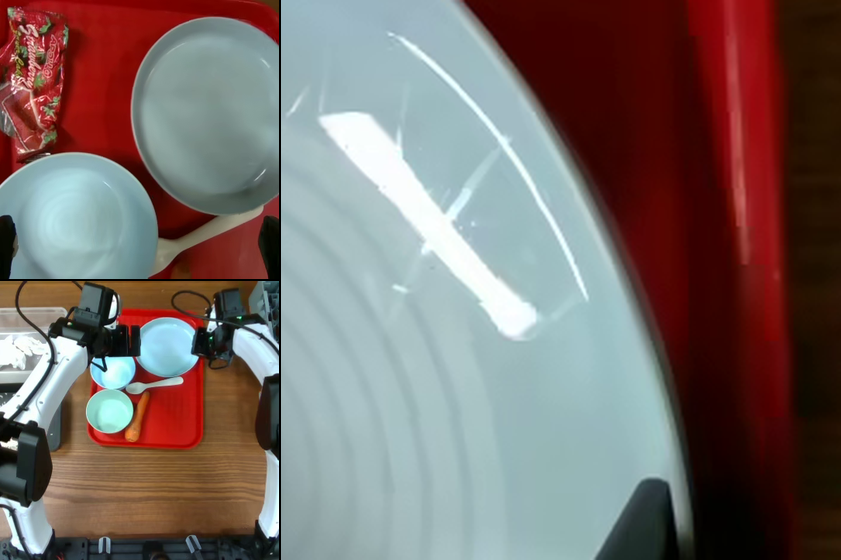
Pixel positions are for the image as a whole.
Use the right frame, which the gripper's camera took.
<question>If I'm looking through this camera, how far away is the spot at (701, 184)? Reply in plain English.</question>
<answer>10.1 centimetres, roughly.</answer>
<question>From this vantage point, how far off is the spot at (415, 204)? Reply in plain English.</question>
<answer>Maybe 11.9 centimetres.</answer>
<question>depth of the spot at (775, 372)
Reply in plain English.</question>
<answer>9.7 centimetres.</answer>
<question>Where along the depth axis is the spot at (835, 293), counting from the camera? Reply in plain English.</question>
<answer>Somewhere near 9.7 centimetres.</answer>
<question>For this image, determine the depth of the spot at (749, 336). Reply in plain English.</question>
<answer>Close to 9.9 centimetres.</answer>
